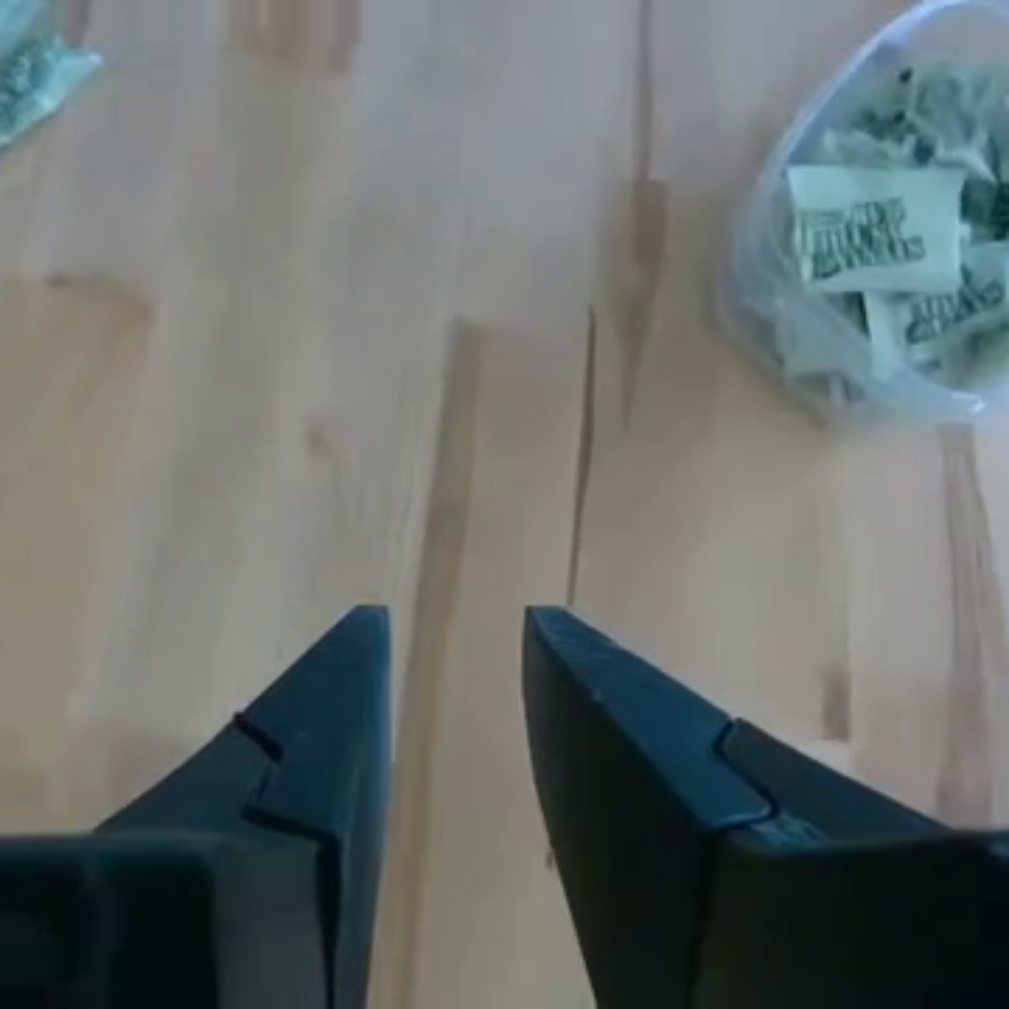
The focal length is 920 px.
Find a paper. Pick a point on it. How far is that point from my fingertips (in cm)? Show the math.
Where the fingertips would meet: pixel (478, 657), depth ≈ 10.9 cm
Paper: pixel (878, 214), depth ≈ 24.7 cm
Ahead = object depth - fingertip depth = 24.7 - 10.9 = 13.8 cm
Right of the fingertips ≈ 12.2 cm
Down from the fingertips ≈ -9.6 cm
Total distance = sqrt(ahead^2 + right^2 + down^2) = sqrt(13.8^2 + 12.2^2 + (-9.6)^2) = 20.8 cm
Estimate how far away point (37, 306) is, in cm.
26.5
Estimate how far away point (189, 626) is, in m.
0.247
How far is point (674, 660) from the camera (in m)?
0.261
